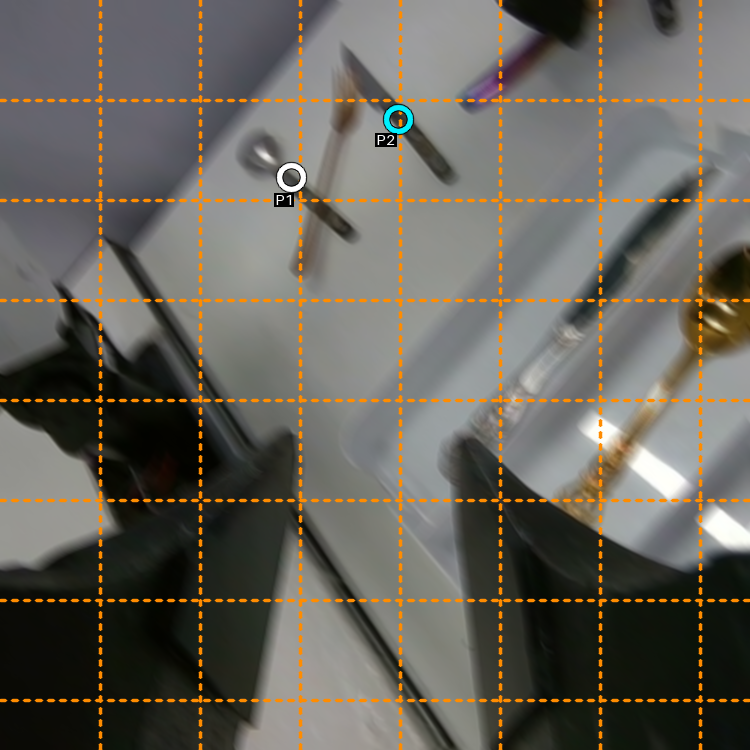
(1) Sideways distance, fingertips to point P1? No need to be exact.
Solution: left: 9 cm
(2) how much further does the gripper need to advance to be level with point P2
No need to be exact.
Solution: 39 cm
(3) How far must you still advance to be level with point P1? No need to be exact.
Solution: 39 cm
